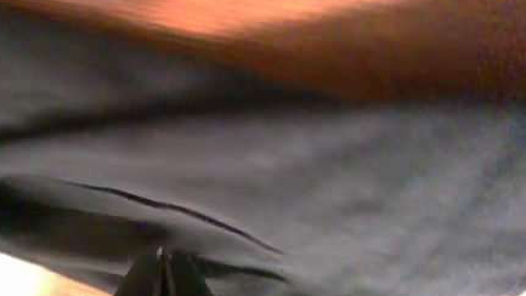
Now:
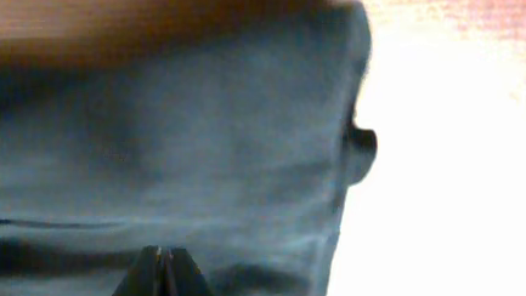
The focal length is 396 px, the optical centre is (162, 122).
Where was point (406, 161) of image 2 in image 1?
out of view
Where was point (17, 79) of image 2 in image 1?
[329, 97]
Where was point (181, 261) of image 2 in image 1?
on the gripper
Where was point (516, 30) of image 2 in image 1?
out of view
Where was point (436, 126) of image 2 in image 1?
out of view
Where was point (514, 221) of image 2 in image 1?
out of view
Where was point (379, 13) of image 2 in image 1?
out of view
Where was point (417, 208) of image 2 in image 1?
out of view
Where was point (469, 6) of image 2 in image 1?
out of view
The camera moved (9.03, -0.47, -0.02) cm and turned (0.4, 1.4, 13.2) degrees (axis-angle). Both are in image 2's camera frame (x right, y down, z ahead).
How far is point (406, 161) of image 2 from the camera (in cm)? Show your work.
Match in image 1: out of view, so can't triangulate
Depth ≈ 11.9 cm
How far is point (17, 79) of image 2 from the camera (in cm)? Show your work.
Match in image 1: (329, 97)
Lens distortion: small
With the camera's turn undone = (329, 97) rotated by (-0.4, -1.4, -13.2) degrees = (308, 64)
Parallax in x = 308 − 17 = 291 px
Pixels from centre = 308 − 162 = 146 px
Depth = (focal length × move right − pixels from centre × move ahead) ÷ parallax = (396 × 9.03 − 146 × (-0.02)) ÷ 291 = (3575.88 − (-2.92)) ÷ 291 = 3578.8 ÷ 291 = 12.3 cm
